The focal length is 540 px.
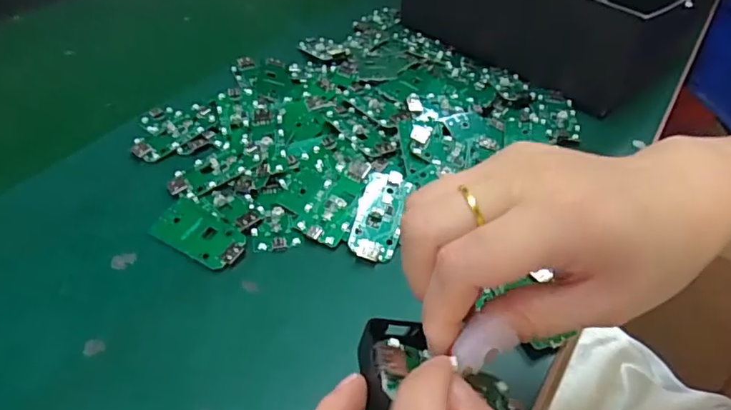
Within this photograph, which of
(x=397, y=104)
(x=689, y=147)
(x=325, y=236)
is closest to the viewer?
(x=689, y=147)

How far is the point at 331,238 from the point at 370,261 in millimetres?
29

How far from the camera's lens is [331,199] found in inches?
13.92

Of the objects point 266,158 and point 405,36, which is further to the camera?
point 405,36

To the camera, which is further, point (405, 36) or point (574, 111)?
point (405, 36)

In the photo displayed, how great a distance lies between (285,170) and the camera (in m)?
0.373

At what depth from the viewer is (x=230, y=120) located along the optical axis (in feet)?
1.359

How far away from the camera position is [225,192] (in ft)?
1.196

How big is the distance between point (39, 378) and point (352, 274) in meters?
0.170

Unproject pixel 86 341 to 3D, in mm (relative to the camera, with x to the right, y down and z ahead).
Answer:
(-147, 72, 284)

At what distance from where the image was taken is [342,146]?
390 millimetres

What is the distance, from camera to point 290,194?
360mm

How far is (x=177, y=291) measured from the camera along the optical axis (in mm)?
309

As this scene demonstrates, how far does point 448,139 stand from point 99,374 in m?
0.264

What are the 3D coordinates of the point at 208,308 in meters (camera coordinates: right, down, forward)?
(-0.088, 0.058, 0.303)

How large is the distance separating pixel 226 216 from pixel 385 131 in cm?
13.3

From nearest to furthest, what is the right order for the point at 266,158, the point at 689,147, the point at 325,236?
the point at 689,147 → the point at 325,236 → the point at 266,158

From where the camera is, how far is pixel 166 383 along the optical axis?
27.2cm

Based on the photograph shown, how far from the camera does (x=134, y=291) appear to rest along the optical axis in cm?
30.9

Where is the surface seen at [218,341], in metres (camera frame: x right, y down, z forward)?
(-0.079, 0.073, 0.291)

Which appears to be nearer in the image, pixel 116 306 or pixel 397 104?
pixel 116 306

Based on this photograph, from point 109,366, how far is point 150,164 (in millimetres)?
157

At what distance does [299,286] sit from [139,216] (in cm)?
12.0
